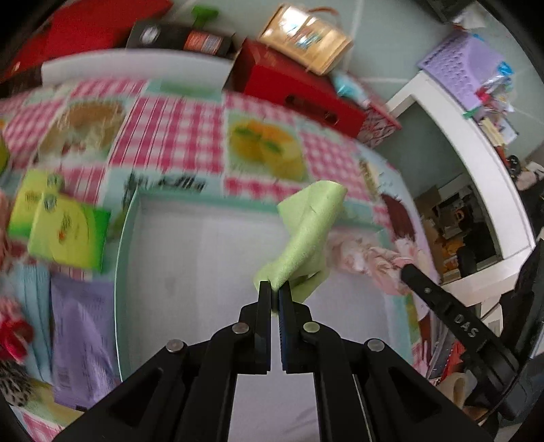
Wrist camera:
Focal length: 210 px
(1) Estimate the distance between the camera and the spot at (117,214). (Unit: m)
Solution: Roughly 0.140 meters.
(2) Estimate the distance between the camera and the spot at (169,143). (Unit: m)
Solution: Roughly 0.187 meters.
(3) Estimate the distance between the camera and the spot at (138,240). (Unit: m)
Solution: Roughly 0.135 meters.
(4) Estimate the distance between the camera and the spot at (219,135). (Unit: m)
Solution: Roughly 0.223 meters.
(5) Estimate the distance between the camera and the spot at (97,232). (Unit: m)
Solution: Roughly 0.107 meters.
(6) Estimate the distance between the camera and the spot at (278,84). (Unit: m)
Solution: Roughly 0.340 meters.
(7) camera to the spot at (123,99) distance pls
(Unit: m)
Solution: Roughly 0.175 meters.
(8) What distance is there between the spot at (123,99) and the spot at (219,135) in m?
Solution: Roughly 0.147 meters.
